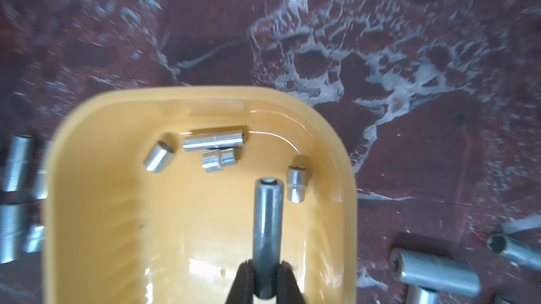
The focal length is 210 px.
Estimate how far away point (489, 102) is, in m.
0.15
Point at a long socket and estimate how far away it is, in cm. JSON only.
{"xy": [269, 186], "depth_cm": 8.4}
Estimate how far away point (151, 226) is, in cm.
17.8
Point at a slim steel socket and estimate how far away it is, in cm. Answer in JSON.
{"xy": [427, 271], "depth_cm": 14.0}
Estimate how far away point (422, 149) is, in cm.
15.4
